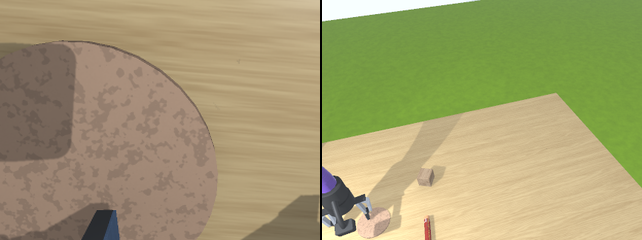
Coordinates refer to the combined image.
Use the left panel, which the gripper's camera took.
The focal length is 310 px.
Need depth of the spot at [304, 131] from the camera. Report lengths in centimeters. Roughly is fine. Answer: 11 cm or so.
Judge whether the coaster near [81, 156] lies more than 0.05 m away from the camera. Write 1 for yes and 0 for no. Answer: 1
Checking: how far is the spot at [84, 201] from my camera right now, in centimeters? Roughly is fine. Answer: About 12 cm.
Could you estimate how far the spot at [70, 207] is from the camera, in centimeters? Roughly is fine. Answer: I'd estimate 12 cm.
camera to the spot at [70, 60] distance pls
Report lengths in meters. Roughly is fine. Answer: Approximately 0.10 m.
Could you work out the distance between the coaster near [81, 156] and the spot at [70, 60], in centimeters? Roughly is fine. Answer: The distance is about 3 cm.
